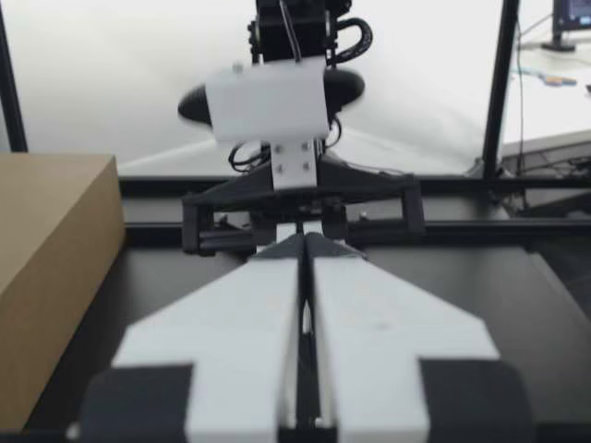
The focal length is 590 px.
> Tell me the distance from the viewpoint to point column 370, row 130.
I'd estimate 103.7 centimeters.
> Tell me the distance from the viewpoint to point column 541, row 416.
I'd estimate 49.9 centimeters.
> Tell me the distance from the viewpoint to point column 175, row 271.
I'd estimate 70.7 centimeters.
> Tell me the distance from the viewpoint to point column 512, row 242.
I'd estimate 77.0 centimeters.
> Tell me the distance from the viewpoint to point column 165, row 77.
I'd estimate 95.0 centimeters.
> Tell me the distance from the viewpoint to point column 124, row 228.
I'd estimate 77.2 centimeters.
